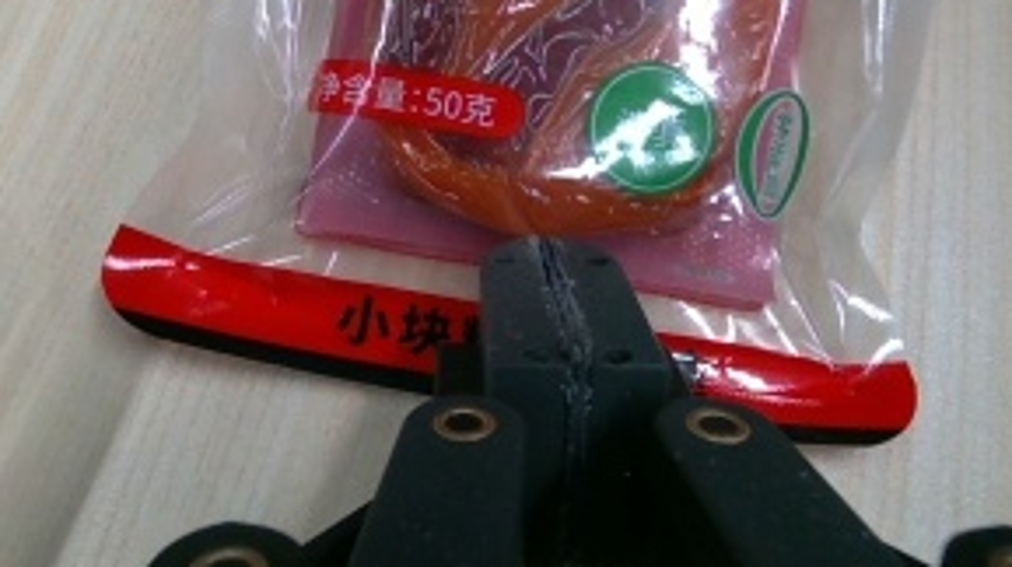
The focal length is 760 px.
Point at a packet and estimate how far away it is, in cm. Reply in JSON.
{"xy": [565, 36], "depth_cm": 9.3}
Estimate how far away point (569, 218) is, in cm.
9.4
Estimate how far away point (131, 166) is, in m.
0.119
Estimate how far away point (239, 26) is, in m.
0.130
